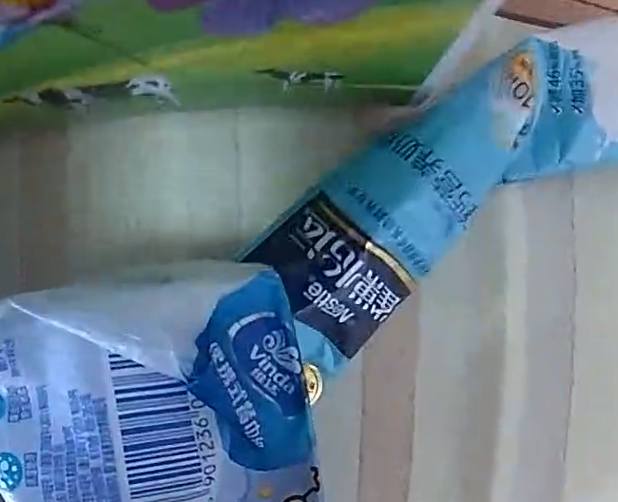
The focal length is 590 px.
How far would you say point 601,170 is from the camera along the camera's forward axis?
0.148 m

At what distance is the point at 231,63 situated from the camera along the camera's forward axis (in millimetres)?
112

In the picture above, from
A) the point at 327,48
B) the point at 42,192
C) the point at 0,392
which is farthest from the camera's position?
the point at 42,192

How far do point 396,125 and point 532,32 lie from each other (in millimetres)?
54

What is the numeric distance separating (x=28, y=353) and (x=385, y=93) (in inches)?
3.74

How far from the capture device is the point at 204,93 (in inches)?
5.03

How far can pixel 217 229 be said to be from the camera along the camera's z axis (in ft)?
0.448

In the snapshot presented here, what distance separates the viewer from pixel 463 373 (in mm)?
140

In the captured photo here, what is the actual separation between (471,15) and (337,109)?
0.174 ft

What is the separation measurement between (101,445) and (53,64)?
71 millimetres

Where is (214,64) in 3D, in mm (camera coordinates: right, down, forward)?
(-17, -37, 111)

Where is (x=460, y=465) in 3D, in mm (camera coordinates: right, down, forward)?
(40, 51, 138)

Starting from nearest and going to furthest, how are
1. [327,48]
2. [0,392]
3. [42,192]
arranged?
[0,392], [327,48], [42,192]

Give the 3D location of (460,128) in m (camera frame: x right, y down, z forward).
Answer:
(0.035, -0.029, 0.129)

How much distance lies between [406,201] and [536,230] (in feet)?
0.136

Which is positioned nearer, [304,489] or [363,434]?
[304,489]

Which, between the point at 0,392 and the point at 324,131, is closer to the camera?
the point at 0,392

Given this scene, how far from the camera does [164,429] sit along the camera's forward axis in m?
0.093

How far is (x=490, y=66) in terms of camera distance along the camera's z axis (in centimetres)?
13.6

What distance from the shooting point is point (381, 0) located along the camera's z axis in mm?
87

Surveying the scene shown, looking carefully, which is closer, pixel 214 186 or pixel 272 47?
pixel 272 47

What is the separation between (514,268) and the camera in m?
0.143

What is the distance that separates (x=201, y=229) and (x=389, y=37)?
6.3 cm
